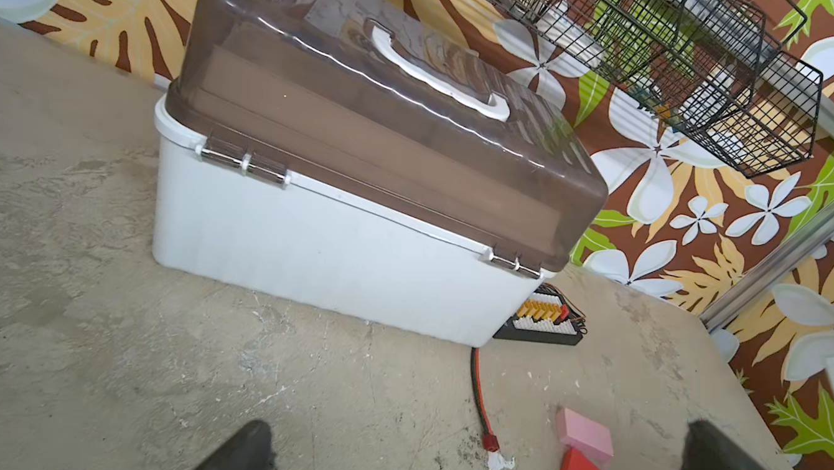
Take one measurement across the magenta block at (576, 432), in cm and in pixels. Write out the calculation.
Actual size ≈ 6.7 cm
Edges: (556, 422), (613, 451)
Size in the image = √((613 - 556)² + (451 - 422)²) = 64 px
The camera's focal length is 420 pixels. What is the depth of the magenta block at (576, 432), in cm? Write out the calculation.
Distance = focal length · actual size / size in the image = 420 · 6.7 / 64 = 44.0 cm
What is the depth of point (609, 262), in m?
0.77
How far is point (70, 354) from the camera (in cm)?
26.4
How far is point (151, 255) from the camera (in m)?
0.34
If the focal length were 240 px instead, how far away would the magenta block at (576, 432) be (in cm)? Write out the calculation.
Distance = focal length · actual size / size in the image = 240 · 6.7 / 64 = 25.1 cm
